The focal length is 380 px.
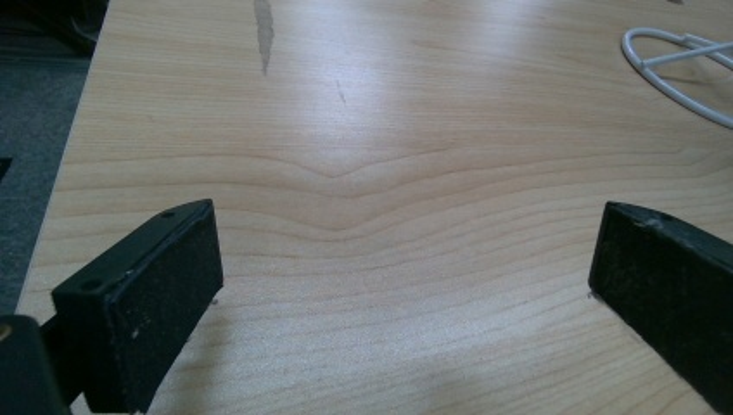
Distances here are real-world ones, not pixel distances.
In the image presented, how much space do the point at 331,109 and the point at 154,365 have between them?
0.431ft

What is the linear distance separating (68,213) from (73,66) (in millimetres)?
1306

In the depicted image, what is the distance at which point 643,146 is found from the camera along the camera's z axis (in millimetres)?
216

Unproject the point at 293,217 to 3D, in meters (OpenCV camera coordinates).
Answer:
(-0.026, 0.003, 0.133)

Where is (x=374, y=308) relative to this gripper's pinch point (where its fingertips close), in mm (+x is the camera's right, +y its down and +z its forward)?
(-7, 30, 7)

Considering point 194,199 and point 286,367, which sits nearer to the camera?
point 286,367

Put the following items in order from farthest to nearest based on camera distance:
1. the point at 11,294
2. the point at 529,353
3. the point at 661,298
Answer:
the point at 11,294, the point at 529,353, the point at 661,298

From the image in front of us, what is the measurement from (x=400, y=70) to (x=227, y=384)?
0.563 feet

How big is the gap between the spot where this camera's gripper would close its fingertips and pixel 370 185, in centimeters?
4.1

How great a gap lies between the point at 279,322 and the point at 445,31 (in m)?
0.216

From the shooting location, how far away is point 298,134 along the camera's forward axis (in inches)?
6.23

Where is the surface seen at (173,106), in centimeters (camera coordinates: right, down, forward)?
(-7.9, -4.1, 15.2)

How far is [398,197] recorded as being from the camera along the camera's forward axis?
5.88 inches

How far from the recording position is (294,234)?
0.129 metres

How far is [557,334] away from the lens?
12.8 centimetres

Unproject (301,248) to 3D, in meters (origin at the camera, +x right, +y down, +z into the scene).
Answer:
(-0.022, 0.014, 0.126)

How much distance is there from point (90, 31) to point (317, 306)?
1.424 m

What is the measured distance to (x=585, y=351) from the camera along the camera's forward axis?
126 mm

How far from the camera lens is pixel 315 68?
18.9 centimetres

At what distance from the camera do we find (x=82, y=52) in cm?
112.3

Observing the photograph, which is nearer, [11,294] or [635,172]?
[635,172]

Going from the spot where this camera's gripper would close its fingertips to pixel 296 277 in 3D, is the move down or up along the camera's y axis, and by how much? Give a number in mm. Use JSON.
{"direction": "down", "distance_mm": 20}

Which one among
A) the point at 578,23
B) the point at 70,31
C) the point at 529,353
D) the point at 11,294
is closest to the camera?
the point at 529,353

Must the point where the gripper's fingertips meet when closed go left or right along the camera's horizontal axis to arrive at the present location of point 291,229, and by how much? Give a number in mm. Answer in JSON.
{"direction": "left", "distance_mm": 36}

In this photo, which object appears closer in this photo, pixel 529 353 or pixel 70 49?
pixel 529 353

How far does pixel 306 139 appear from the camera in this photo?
0.158 metres

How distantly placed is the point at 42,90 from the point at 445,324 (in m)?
1.316
